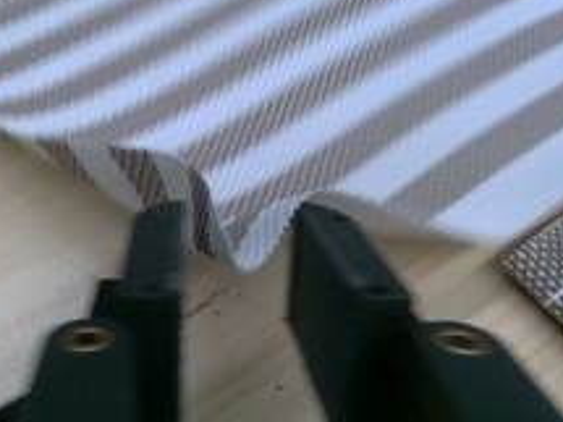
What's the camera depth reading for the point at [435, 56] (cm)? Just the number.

20

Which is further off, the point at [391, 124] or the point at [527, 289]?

point at [391, 124]

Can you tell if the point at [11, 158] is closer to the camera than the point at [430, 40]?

Yes.

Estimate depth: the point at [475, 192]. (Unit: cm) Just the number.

17

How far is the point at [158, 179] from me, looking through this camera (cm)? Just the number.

13

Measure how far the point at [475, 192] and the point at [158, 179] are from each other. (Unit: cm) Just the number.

9

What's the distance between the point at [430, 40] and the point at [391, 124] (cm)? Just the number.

4

